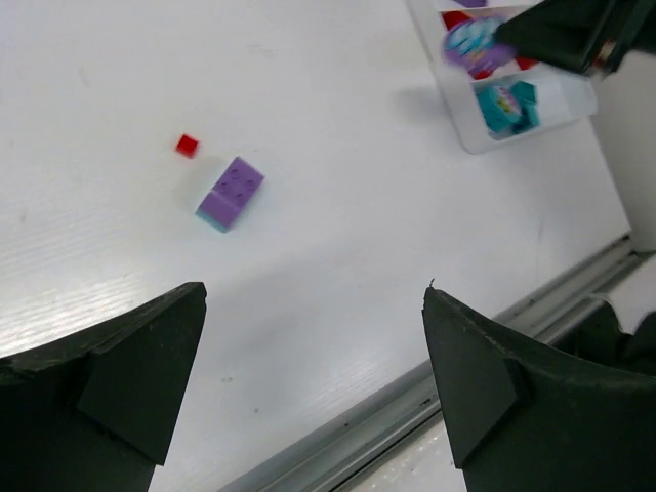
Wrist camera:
Operator: Is the purple brick at (x=229, y=197) out of reach for the gripper fingertips if they can only go 18 cm in a straight line?
Robot: yep
Operator: Is it left or right that the lego at (x=188, y=146) needs to move in order to be horizontally centred in the image?
Robot: right
